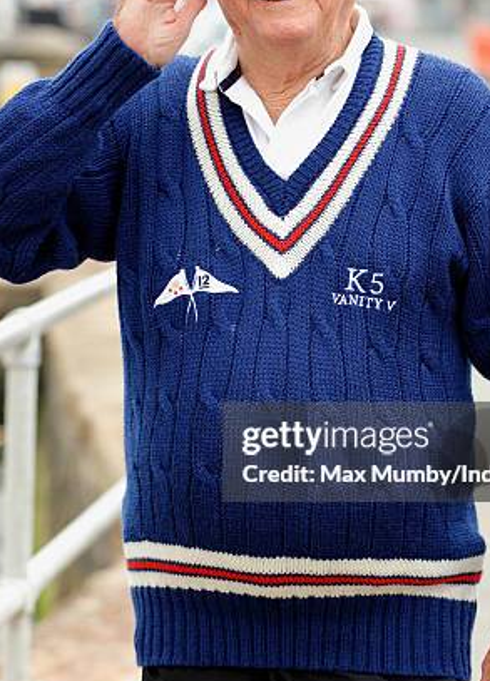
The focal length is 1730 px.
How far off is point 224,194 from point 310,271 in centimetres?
16

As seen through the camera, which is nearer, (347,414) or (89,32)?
(347,414)

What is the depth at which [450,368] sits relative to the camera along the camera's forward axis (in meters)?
2.22

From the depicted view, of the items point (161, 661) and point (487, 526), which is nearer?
point (161, 661)

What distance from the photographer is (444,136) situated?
2.20 meters

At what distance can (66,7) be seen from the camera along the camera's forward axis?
116 ft

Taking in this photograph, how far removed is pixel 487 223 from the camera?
2179mm

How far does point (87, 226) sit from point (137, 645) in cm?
56

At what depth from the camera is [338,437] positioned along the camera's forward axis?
217cm

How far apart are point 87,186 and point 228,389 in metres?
0.35

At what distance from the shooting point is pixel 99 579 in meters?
4.90

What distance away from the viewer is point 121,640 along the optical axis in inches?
171

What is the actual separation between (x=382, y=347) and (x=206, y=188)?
31 centimetres

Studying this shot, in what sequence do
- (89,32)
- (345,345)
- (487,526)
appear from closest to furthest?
1. (345,345)
2. (487,526)
3. (89,32)

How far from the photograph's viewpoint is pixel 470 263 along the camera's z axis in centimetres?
219

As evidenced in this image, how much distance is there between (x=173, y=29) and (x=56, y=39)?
44.9 feet

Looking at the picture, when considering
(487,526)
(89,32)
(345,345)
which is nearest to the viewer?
(345,345)

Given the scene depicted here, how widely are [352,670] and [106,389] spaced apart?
5.03 metres

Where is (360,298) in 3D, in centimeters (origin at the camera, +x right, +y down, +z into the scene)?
(14, -5, 214)

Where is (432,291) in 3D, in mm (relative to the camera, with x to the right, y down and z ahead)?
(237, -61, 2179)

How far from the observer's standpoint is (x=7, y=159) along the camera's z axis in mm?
2184

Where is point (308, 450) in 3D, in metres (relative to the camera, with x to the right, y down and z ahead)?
(0.08, 0.14, 2.17)

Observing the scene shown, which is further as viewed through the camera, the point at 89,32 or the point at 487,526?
the point at 89,32
